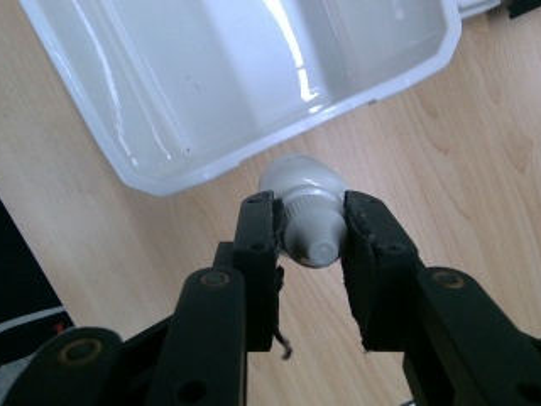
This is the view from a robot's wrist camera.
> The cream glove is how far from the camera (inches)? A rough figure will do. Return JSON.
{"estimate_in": null}
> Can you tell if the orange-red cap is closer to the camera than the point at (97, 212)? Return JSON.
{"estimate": null}
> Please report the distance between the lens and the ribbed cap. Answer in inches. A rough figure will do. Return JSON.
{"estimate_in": 4}
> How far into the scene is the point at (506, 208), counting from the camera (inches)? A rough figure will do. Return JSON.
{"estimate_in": 13}
